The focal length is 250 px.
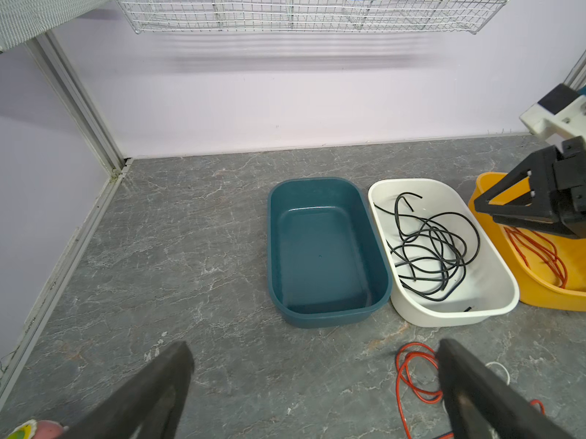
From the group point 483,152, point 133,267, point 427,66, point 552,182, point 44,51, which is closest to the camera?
point 552,182

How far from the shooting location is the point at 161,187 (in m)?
0.550

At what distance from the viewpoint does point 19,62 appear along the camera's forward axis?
0.437 metres

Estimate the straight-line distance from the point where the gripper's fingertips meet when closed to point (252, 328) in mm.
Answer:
279

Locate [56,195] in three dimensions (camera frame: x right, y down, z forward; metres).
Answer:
(-0.433, -0.041, 0.485)

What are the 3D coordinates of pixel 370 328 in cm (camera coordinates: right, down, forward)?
(11.1, 14.4, 34.4)

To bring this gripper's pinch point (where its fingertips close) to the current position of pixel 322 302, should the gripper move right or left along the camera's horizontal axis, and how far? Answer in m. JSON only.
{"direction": "right", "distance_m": 0.040}

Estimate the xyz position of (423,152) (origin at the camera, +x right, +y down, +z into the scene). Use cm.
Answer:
(34.3, -16.3, 61.9)

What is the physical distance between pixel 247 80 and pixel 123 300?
18.18 inches

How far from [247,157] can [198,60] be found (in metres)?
0.207

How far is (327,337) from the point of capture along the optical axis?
339mm

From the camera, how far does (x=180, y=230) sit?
47.1 centimetres

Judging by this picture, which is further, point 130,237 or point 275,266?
point 130,237

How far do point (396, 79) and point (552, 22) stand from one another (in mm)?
364

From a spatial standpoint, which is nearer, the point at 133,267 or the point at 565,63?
the point at 133,267

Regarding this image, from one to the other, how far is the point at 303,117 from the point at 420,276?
44.1 cm

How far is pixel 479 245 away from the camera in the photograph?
1.190ft

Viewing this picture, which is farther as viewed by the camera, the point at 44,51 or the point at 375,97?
the point at 375,97

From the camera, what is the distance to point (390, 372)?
1.011 feet

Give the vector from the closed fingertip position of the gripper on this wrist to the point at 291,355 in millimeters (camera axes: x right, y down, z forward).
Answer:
(-7, 117, 232)

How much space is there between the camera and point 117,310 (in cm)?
37.6

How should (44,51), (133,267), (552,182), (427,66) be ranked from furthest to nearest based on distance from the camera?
1. (427,66)
2. (44,51)
3. (133,267)
4. (552,182)

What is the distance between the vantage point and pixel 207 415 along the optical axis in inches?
11.50

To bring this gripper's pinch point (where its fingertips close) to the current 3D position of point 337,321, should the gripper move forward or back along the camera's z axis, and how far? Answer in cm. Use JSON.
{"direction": "forward", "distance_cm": 22.1}

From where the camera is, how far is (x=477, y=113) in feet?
2.171

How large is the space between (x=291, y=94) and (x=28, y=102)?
0.475 meters

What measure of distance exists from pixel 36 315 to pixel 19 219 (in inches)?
5.61
